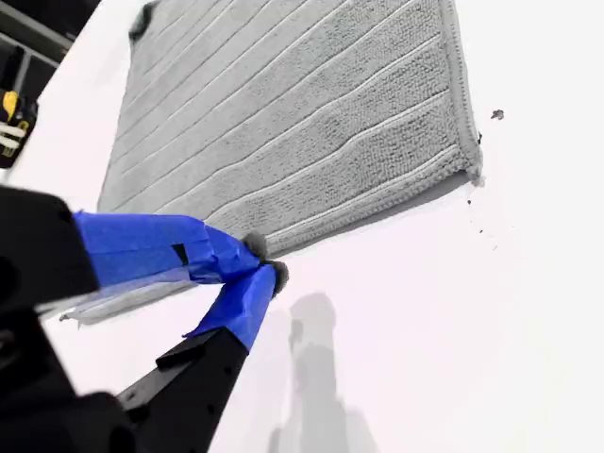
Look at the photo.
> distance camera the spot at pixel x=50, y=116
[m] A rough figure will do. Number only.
0.62
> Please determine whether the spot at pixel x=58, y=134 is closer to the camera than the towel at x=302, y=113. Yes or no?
No
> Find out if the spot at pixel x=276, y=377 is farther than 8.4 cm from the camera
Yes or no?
Yes
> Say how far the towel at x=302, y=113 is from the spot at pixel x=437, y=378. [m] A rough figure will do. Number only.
0.13
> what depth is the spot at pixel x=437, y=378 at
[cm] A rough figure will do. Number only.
12
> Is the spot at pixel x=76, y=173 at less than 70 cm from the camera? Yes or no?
Yes
